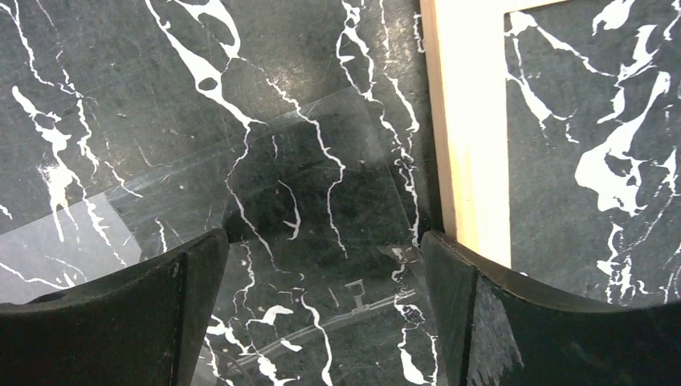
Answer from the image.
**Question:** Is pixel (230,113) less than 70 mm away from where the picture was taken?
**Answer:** No.

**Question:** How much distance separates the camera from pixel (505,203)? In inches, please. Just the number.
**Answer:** 5.4

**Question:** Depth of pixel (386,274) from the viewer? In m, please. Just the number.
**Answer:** 0.160

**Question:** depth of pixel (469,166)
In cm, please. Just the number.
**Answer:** 13.1

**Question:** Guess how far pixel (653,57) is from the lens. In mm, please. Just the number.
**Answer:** 128

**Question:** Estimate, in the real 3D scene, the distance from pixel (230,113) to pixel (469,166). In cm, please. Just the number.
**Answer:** 9.4

